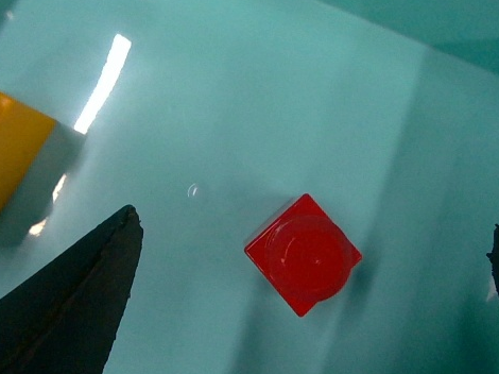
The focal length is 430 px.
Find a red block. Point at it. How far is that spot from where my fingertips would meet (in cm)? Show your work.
Where the fingertips would meet: at (310, 229), depth ≈ 10.1 cm
Red block: at (303, 254), depth ≈ 13.0 cm
Forward = object depth - fingertip depth = 13.0 - 10.1 = 2.9 cm
Right of the fingertips ≈ 0.0 cm
Down from the fingertips ≈ 1.4 cm
Total distance = √(forward² + right² + down²) = √(2.9² + 0.0² + 1.4²) = 3.2 cm
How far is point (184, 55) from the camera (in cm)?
19.6
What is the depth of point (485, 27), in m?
0.174
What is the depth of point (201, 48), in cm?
19.7
